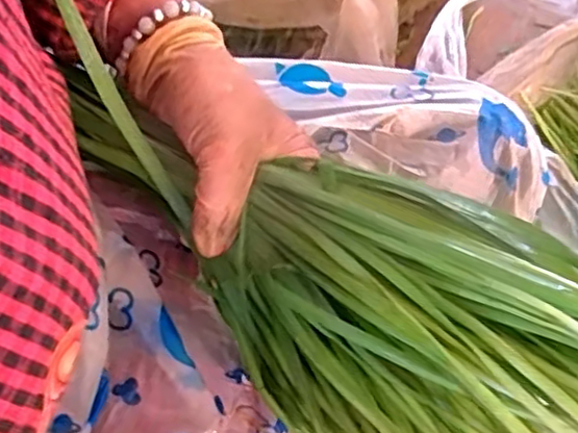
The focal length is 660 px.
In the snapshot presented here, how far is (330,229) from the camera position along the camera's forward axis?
1.040 feet

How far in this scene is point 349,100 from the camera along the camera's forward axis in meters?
0.46

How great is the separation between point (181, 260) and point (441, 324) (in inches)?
7.10

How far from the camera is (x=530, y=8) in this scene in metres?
1.03

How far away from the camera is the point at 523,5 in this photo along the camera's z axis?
3.390ft

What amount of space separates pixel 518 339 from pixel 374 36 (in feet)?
1.42

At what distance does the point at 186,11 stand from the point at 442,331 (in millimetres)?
208

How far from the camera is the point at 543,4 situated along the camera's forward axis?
1.02 m

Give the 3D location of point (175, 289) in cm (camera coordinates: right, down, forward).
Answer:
(-6.6, 4.5, 39.8)

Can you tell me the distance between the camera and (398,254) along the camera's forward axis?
0.30 m

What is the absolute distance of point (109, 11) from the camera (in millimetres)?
358

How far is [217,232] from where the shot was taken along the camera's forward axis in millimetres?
341

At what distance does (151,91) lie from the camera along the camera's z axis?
363 millimetres

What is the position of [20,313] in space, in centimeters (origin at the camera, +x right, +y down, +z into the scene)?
(-9.0, 3.4, 22.9)

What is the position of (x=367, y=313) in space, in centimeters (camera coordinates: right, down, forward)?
(3.7, 4.6, 30.1)

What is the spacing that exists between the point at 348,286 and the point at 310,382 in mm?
72

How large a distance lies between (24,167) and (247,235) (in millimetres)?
132
